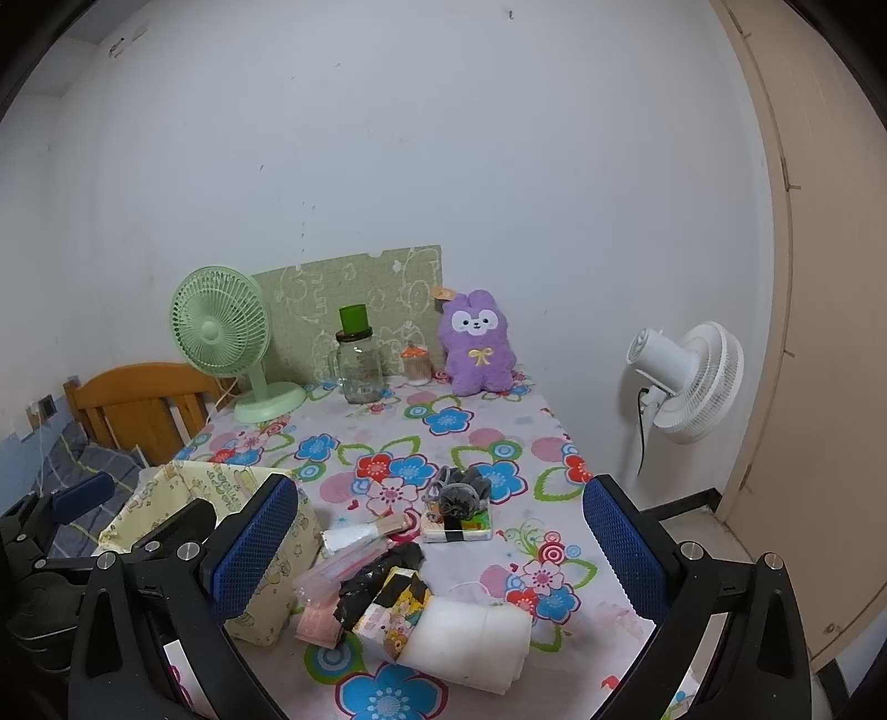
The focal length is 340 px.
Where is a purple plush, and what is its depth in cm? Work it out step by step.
Pixel: (472, 331)
Edges: (445, 348), (507, 337)
Span in pixels = sqrt((507 - 445)**2 + (348 - 337)**2) = 63 px
Actual span ~ 12.4 cm
Depth = focal length * actual span / span in pixels = 340 * 12.4 / 63 = 66.9 cm
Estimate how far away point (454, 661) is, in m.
0.186
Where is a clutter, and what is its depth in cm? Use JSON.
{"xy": [383, 628], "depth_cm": 19.1}
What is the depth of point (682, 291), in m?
0.719
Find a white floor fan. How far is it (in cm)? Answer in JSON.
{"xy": [694, 376], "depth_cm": 57.7}
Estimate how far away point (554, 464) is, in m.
0.423
